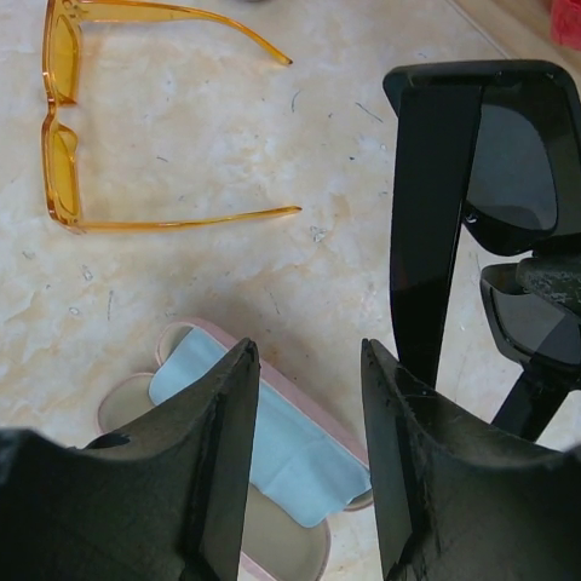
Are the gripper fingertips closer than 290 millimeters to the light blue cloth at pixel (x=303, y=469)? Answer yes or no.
Yes.

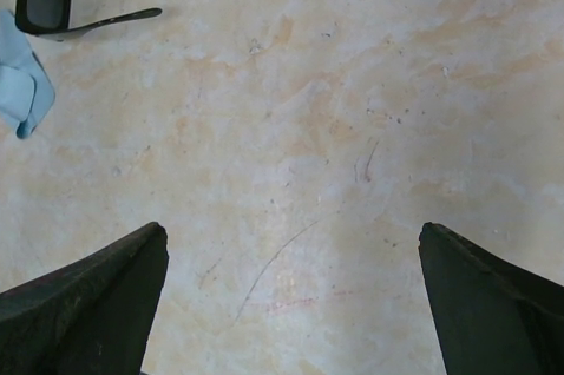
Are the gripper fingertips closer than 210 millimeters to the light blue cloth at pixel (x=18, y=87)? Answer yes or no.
No.

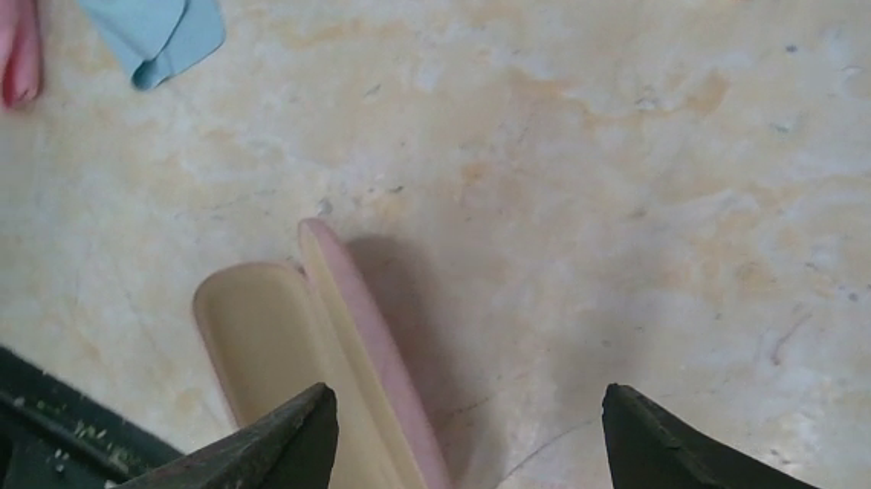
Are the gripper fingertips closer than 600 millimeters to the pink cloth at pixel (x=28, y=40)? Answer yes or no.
Yes.

